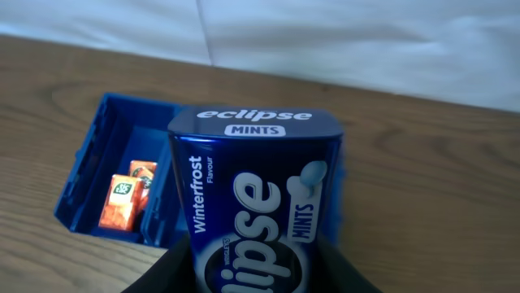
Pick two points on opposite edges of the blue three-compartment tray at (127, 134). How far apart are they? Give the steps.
Actual span ≈ 17.0 cm
Edges: (117, 238), (141, 99)
Span in pixels = √((141 − 117)² + (238 − 99)²) = 141 px
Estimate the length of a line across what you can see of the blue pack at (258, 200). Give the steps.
Actual span ≈ 3.3 cm
Edges: (181, 198), (327, 202)
Span in pixels = √((327 − 181)² + (202 − 198)²) = 146 px
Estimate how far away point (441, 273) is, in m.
0.34
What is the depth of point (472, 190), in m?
0.38
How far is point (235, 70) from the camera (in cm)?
44.5
